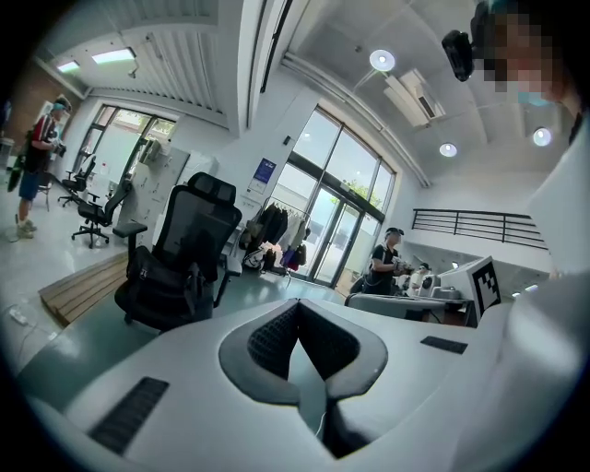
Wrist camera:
Point x=408, y=240 has a depth from the camera of 432 centimetres.
Between point x=350, y=128 and point x=272, y=254, the greater distance from the camera belongs to point x=350, y=128.
The camera is separated from point x=238, y=272 by 63 centimetres.
Point x=277, y=215 lies at roughly 263 centimetres from the camera.
In this image, the depth of point x=280, y=148 is roughly 271 centimetres.
The vector from point x=277, y=215 to point x=350, y=128 has a length of 364 centimetres.
The distance from point x=272, y=254 to point x=408, y=240 is 488 centimetres.
